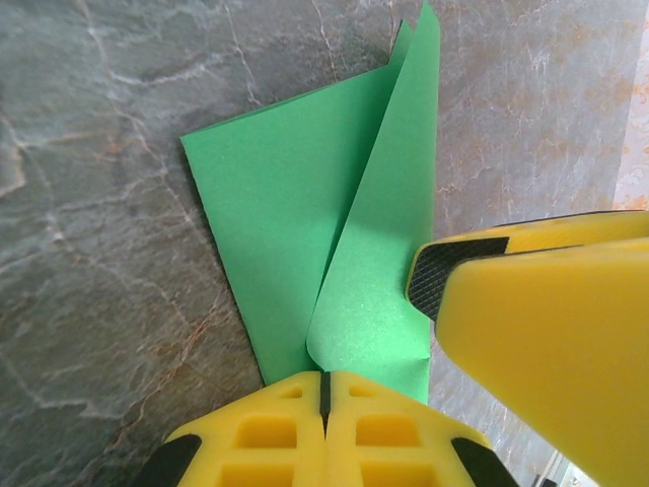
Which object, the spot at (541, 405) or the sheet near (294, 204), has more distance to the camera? sheet near (294, 204)
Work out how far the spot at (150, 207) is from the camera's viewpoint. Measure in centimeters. 6.1
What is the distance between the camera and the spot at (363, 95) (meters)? 0.090
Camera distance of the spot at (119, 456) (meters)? 0.063
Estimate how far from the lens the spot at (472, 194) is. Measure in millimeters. 150
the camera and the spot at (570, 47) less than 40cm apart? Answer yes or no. Yes
